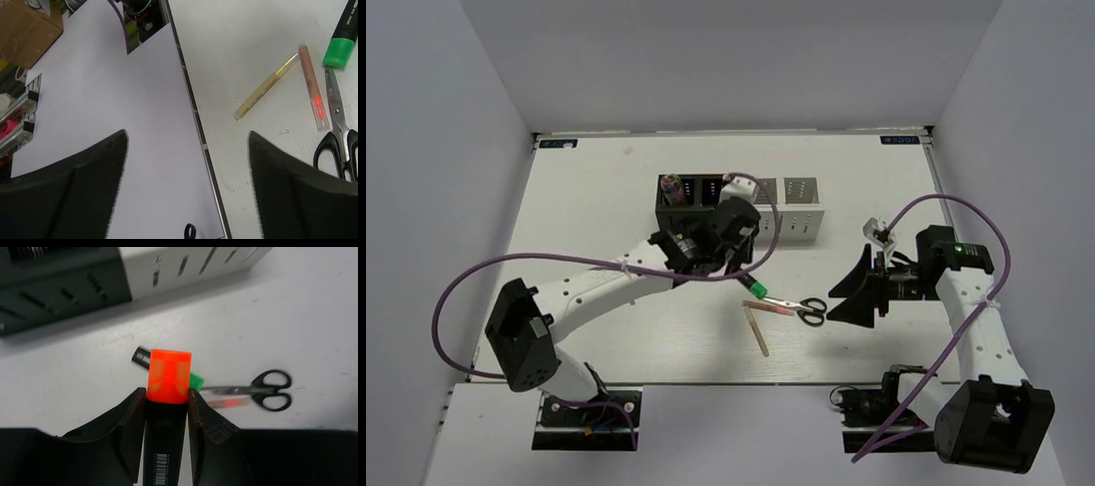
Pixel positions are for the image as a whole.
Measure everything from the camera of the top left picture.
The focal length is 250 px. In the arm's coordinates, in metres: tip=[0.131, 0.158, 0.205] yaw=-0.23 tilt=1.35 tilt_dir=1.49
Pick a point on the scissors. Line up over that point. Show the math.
Scissors: pixel (348, 144)
Going straight down, the gripper lands at: (280, 180)
Gap right in the picture ≈ 0.079 m
Gap up in the picture ≈ 0.032 m
Picture right, in the arm's axes = (cos(yaw), sin(yaw)) = (cos(-0.23), sin(-0.23)) = (0.974, -0.228)
Picture up, in the arm's axes = (-sin(yaw), cos(yaw)) = (0.228, 0.974)
Move = gap right × picture right + gap up × picture up = 0.079 × (0.974, -0.228) + 0.032 × (0.228, 0.974) = (0.084, 0.013) m
New position = tip + move = (0.131, 0.158) + (0.084, 0.013) = (0.215, 0.171) m
Length of the move = √(0.084² + 0.013²) = 0.085 m
Lined up to begin with (within 0.02 m)? 0.085 ≥ 0.02, so no
